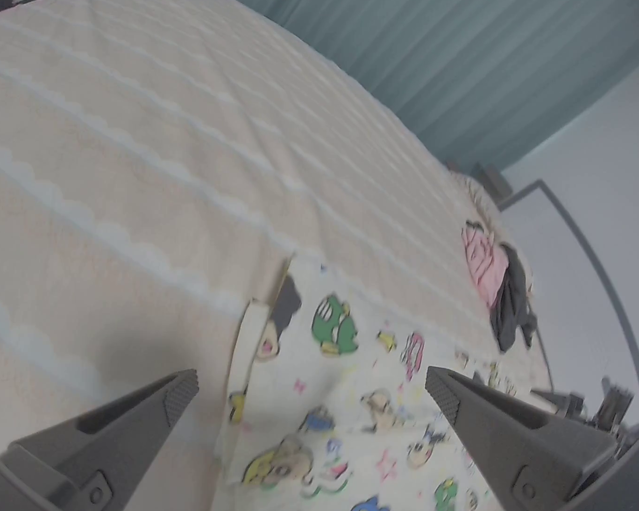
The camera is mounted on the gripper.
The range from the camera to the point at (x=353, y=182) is 0.359 m.
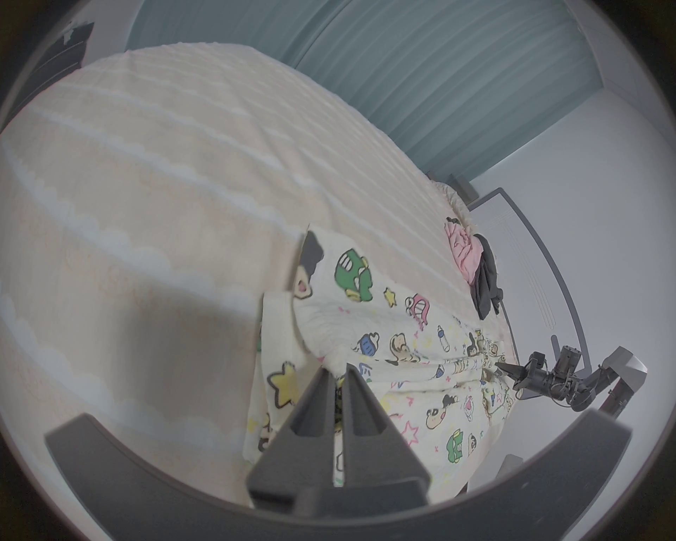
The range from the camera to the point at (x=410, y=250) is 0.296 m.
